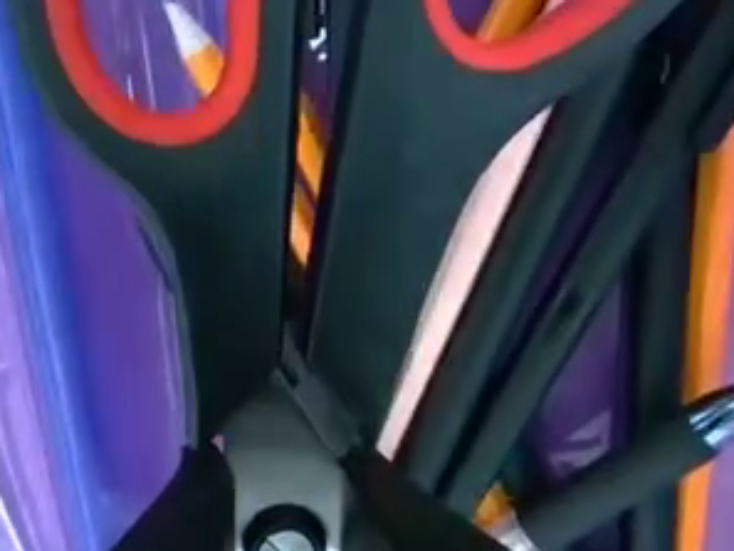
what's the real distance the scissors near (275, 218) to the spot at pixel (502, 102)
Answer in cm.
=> Estimated: 2.9 centimeters.
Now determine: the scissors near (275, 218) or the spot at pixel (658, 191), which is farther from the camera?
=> Looks like the spot at pixel (658, 191).
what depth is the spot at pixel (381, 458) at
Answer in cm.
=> Maybe 10.3 centimeters.
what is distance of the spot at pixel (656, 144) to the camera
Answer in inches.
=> That's 6.0 inches.
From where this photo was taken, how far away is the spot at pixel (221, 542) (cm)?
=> About 7.6 centimeters from the camera.
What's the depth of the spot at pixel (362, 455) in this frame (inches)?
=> It's roughly 4.0 inches from the lens.
